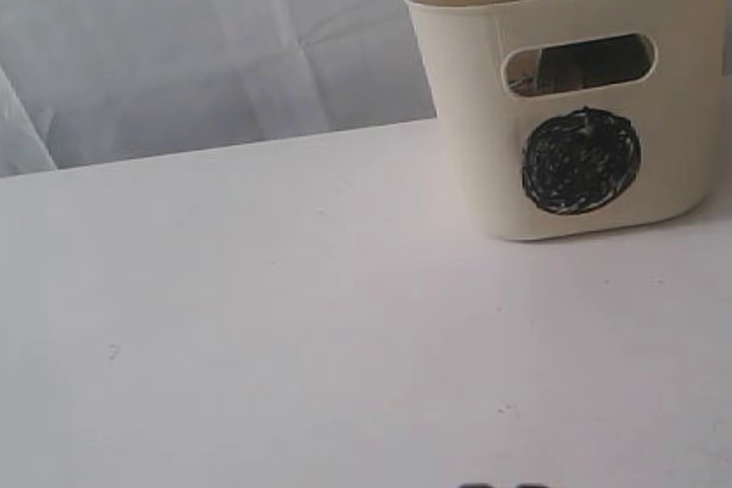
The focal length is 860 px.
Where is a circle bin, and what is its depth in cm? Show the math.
Location: (577, 102)
Endpoints: (432, 88), (720, 88)
Apparent span = 720 − 432 = 288 px
Actual span ≈ 15.8 cm
Distance = focal length × actual span / apparent span = 860 × 15.8 / 288 = 47.2 cm
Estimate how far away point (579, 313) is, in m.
0.45
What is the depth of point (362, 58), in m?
0.75
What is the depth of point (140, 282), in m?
0.55
